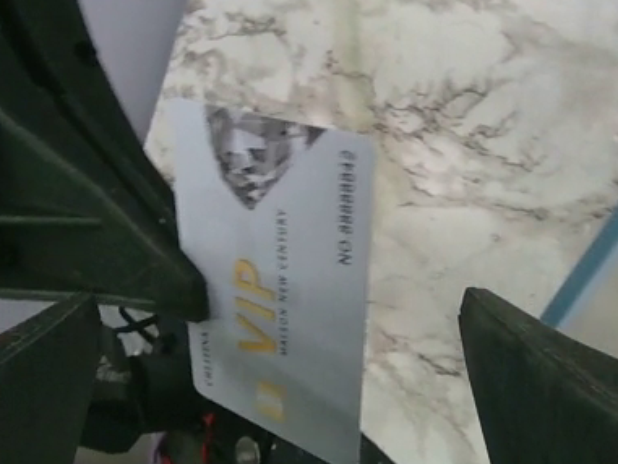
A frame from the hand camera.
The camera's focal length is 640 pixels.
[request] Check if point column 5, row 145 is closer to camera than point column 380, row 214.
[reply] yes
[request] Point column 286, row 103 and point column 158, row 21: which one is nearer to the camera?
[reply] point column 286, row 103
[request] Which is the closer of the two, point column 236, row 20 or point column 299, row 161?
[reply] point column 299, row 161
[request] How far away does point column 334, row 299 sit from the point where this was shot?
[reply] 0.138 m
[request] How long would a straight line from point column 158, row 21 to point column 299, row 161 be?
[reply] 0.625 m
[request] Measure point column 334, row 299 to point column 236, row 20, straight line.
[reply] 0.488 m
